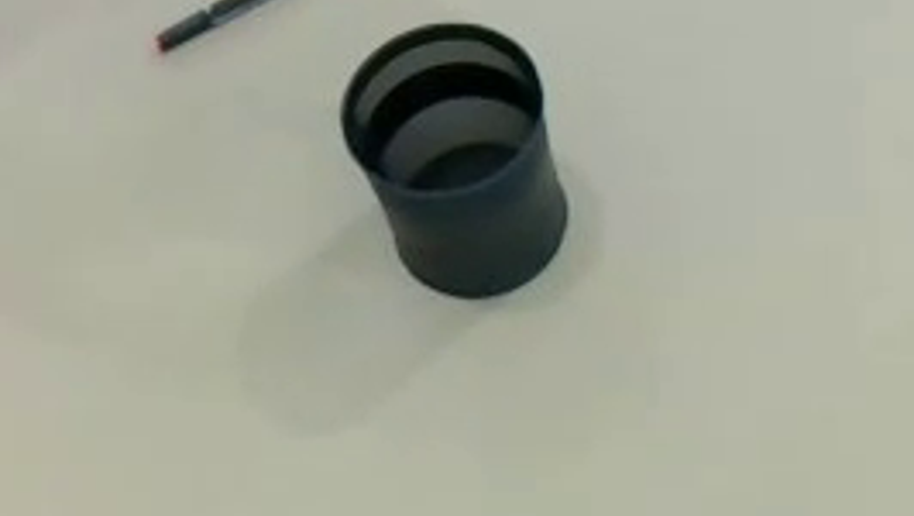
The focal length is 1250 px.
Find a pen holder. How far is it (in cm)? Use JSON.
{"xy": [448, 139], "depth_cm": 56.6}
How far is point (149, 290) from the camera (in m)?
0.59
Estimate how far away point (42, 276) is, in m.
0.61
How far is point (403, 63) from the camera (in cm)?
52.2
